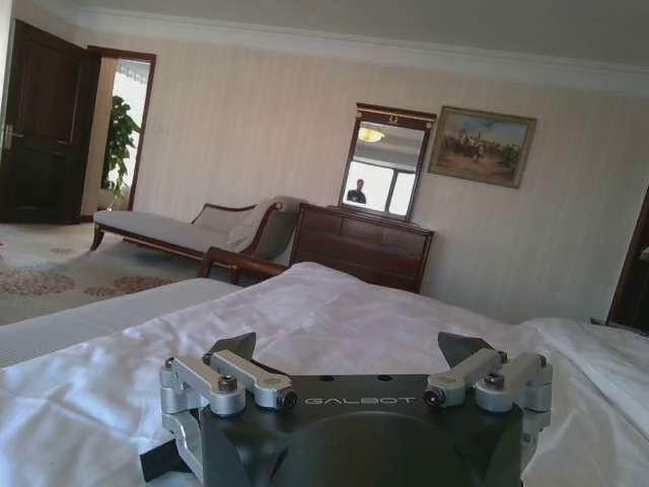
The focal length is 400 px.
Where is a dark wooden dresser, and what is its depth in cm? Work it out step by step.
Position in the image: (381, 251)
Endpoints: (296, 232), (426, 261)
Size in the image = sqrt((426 - 296)^2 + (261 - 232)^2) = 133 px
True size: about 110.5 cm
Distance from the camera = focal length * true size / size in the image = 400 * 110.5 / 133 = 332.3 cm
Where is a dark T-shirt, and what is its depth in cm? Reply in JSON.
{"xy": [355, 195], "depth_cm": 369.0}
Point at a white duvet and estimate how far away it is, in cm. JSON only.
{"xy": [79, 410], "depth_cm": 49.8}
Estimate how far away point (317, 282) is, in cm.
153.7
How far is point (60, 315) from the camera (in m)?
1.162
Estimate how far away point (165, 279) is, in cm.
325.3
